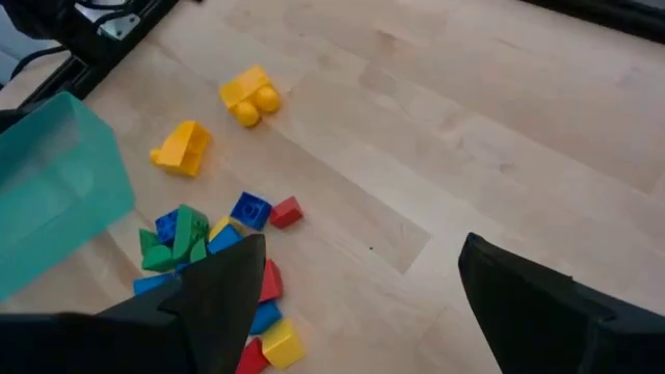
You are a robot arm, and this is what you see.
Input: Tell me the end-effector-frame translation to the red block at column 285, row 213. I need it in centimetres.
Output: 6.2 left, 9.5 down, 23.0 forward
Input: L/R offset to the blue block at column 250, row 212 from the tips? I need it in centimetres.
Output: 10.2 left
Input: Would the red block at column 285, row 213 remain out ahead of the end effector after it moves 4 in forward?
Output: yes
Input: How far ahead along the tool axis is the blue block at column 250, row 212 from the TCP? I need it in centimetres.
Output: 24.4
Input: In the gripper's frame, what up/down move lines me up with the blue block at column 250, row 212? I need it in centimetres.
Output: 10.0 down
